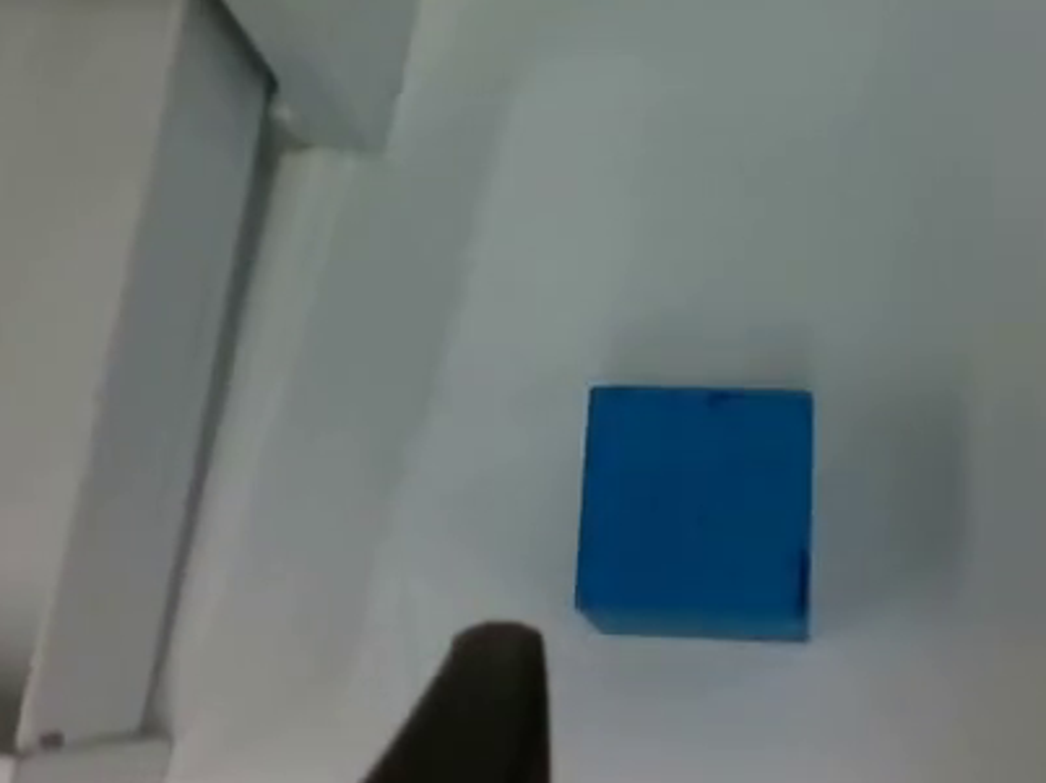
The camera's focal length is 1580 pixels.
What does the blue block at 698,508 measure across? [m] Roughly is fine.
0.05 m
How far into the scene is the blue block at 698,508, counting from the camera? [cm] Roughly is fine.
34 cm
